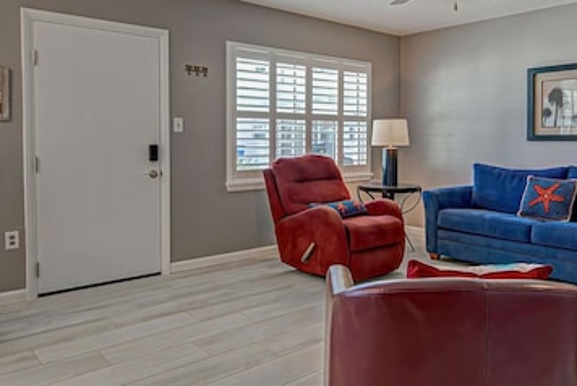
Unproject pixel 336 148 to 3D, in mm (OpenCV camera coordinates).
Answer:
(513, -480, 5819)

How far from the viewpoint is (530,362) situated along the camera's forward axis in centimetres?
136

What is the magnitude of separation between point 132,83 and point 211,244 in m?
1.53

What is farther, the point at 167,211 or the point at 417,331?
the point at 167,211

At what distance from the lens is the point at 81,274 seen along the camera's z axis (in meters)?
3.89

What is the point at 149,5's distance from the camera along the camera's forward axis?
4183 millimetres

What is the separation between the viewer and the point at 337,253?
160 inches

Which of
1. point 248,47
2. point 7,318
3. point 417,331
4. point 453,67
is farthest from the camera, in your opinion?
point 453,67

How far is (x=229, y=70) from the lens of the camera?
4.73 m

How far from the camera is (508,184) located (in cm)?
491

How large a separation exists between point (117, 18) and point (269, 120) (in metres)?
1.70

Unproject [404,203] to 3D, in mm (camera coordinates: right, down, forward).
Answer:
(1358, 131, 6310)

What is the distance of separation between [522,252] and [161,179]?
2.98 meters

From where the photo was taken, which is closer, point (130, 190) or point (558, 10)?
point (130, 190)

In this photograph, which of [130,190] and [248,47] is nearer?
[130,190]

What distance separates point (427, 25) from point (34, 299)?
472 cm

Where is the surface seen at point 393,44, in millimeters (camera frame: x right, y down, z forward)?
(1219, -1737, 6348)

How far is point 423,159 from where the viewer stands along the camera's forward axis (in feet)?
20.7

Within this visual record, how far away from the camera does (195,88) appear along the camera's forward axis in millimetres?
4495

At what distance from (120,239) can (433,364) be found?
127 inches

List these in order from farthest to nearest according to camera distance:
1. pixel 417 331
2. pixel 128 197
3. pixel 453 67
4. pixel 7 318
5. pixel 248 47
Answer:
1. pixel 453 67
2. pixel 248 47
3. pixel 128 197
4. pixel 7 318
5. pixel 417 331

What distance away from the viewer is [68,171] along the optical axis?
379cm

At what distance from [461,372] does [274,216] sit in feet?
10.8
